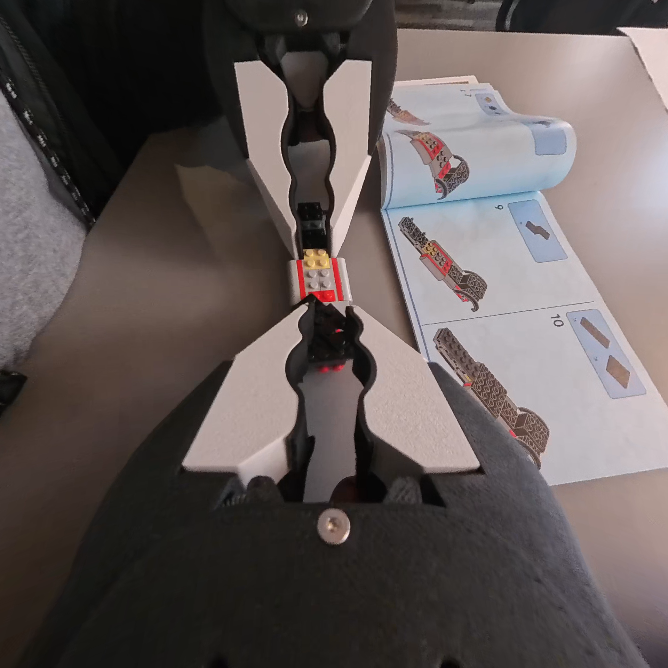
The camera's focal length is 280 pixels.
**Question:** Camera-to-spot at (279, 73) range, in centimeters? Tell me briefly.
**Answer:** Roughly 15.5 centimeters.

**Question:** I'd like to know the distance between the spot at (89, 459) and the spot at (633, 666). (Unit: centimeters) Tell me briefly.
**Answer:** The distance is about 21.0 centimeters.

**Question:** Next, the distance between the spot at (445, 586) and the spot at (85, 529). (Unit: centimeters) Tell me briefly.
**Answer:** About 18.1 centimeters.

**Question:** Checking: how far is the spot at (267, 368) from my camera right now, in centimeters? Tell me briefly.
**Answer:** Depth: 9.2 centimeters.

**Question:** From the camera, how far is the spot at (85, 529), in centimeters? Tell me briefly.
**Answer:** That's 14.0 centimeters.

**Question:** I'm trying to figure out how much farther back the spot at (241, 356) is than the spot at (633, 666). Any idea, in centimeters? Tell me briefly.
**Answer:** 5.6 centimeters, approximately.

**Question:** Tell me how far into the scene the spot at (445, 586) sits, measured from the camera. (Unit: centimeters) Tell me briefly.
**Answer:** 4.4 centimeters from the camera.

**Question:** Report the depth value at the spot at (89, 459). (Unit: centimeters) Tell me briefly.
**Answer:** Maybe 15.3 centimeters.

